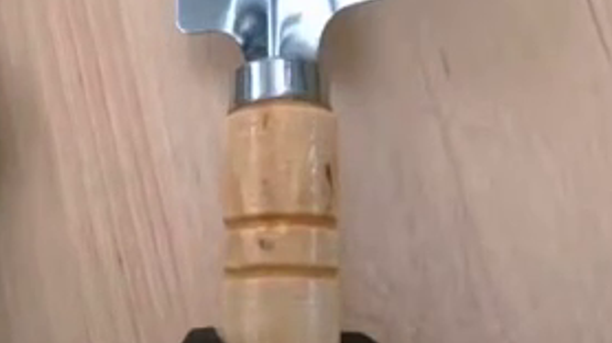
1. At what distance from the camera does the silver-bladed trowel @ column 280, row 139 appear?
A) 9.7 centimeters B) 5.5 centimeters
A
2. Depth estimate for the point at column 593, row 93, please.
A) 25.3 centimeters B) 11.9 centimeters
B
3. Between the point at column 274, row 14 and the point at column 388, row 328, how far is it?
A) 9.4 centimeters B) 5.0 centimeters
B
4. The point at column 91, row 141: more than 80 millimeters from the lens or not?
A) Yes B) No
A
